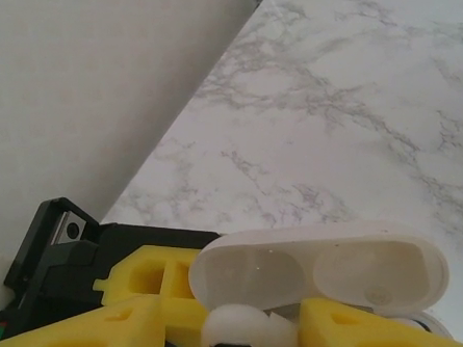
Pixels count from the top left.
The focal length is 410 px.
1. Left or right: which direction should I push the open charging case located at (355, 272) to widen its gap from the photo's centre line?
right
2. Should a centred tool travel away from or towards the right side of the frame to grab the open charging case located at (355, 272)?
towards
